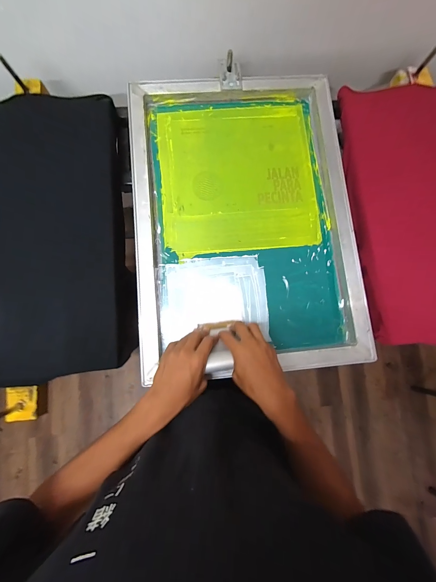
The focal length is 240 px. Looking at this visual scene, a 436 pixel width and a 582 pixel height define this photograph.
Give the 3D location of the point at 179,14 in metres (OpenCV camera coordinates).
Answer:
(-0.151, -1.078, 0.919)

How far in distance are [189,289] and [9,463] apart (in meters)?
1.516

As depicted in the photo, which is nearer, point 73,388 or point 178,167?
point 178,167

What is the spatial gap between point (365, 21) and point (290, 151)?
67.9 centimetres

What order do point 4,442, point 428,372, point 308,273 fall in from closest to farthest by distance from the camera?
point 308,273
point 4,442
point 428,372

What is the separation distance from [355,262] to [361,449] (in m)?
1.305

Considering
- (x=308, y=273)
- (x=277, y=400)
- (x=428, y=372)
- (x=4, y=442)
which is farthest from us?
(x=428, y=372)

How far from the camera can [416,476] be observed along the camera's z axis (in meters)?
1.326

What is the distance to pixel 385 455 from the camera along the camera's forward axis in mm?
1321

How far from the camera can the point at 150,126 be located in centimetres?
55.7

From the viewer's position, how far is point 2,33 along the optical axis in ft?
3.065

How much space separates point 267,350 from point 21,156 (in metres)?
0.841

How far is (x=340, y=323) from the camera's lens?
0.511m

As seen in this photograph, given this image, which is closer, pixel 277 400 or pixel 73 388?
pixel 277 400

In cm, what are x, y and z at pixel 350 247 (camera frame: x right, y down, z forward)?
(28.6, -9.3, 50.7)

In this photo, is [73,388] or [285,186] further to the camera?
[73,388]

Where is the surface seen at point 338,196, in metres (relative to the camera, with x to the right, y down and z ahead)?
(0.265, -0.207, 0.520)

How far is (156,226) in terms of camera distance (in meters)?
0.519

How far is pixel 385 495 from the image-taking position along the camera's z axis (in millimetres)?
1258

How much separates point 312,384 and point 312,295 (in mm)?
1050

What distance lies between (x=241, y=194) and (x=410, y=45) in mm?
830

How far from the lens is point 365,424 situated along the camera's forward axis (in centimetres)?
131.6

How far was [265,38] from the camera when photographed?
896 millimetres
